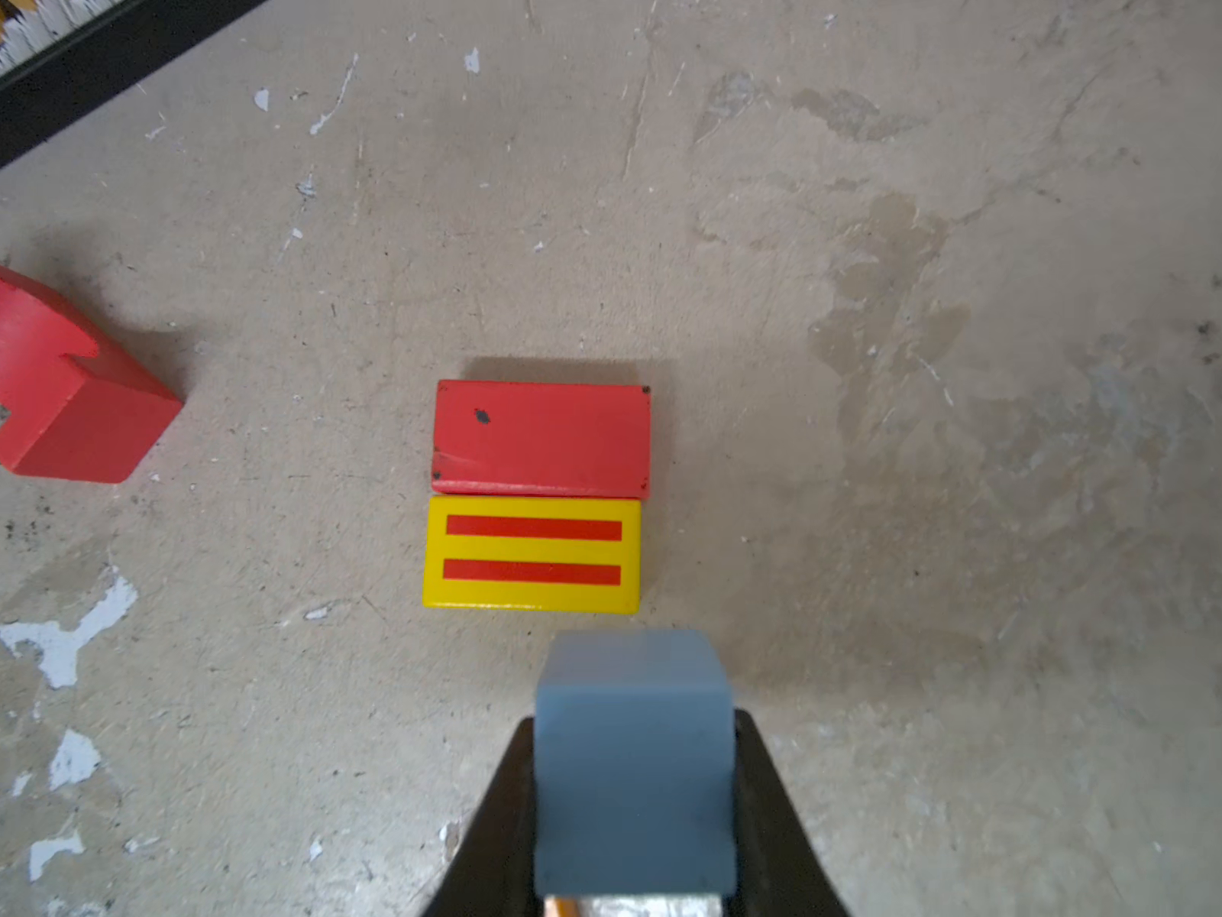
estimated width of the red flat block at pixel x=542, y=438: 2.9 centimeters
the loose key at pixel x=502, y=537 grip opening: loose key not visible
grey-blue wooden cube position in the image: x=636, y=780
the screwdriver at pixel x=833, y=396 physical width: no screwdriver in view
